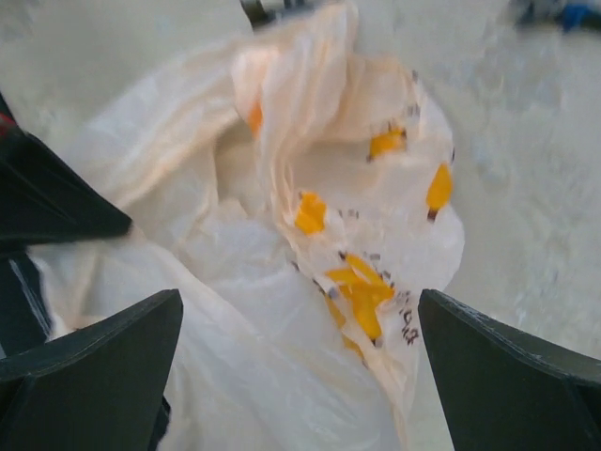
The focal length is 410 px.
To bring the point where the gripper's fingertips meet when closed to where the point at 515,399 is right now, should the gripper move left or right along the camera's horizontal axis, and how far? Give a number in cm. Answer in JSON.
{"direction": "right", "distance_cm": 4.4}

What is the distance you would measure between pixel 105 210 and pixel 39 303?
19.9 cm

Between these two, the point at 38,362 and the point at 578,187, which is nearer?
the point at 38,362

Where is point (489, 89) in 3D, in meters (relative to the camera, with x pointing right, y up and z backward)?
(0.168, 0.120, -0.359)

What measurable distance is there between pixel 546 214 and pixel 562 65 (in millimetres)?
133

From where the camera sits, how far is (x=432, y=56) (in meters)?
0.368

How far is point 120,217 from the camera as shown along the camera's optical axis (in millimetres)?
264

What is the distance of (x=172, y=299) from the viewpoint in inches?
5.39

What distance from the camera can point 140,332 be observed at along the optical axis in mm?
110

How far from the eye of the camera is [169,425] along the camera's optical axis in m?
0.352

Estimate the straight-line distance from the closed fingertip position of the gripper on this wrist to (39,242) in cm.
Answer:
16.6

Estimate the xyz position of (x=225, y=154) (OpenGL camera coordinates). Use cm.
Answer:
(-6.2, 5.9, -34.1)

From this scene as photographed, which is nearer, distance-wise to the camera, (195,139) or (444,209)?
(444,209)

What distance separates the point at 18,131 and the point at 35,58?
263 mm

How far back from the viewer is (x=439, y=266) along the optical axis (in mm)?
263

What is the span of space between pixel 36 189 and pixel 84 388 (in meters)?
0.186

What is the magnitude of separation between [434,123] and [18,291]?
15.87 inches

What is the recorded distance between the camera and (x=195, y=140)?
29.7cm

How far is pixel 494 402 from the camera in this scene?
8.9 cm

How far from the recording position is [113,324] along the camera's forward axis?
10.4 centimetres

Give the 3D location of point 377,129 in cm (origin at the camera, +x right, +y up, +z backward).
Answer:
(5.6, 7.0, -29.6)

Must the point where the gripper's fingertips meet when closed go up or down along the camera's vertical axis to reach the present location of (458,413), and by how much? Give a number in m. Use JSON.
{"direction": "down", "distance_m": 0.023}

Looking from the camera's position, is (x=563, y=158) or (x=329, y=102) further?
(x=563, y=158)

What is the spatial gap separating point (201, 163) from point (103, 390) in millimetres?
236

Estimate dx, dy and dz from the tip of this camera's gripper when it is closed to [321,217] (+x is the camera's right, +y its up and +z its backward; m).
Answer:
(0.014, 0.033, -0.123)

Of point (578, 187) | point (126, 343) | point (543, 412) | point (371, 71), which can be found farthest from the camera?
point (578, 187)

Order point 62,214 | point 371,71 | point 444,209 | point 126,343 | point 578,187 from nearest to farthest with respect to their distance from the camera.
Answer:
point 126,343
point 62,214
point 444,209
point 371,71
point 578,187
